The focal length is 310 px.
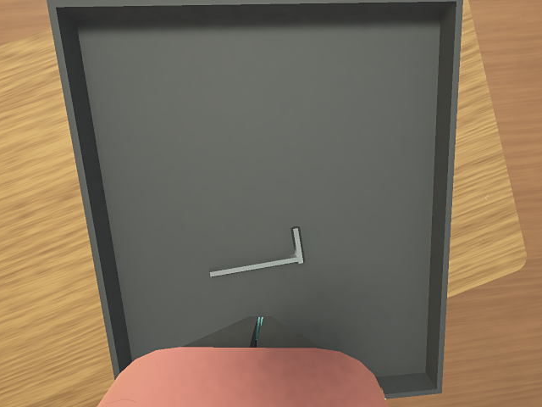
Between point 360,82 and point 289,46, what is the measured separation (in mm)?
59

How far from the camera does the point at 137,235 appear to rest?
24.9 cm

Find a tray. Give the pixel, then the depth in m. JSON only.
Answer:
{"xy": [265, 158], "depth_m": 0.237}

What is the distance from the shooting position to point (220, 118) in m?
0.23

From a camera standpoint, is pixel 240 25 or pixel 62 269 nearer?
pixel 240 25

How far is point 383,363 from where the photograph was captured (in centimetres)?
27.0

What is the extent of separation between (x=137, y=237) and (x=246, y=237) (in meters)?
0.08

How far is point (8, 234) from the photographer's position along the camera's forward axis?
25.2cm

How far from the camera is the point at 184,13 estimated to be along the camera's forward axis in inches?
8.36

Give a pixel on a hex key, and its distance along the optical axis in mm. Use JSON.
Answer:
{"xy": [266, 262], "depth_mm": 245}

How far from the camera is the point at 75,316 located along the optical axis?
10.44 inches

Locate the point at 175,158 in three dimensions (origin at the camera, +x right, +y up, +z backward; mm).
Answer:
(-71, 34, -237)

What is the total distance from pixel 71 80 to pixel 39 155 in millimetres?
67

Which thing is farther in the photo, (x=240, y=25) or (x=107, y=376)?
(x=107, y=376)

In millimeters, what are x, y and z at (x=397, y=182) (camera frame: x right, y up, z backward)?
(102, 17, -239)

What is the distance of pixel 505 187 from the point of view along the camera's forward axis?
0.793ft

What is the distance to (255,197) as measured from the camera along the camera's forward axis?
24.2 centimetres

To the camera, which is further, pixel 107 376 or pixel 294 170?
pixel 107 376

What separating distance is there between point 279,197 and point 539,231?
0.23 metres
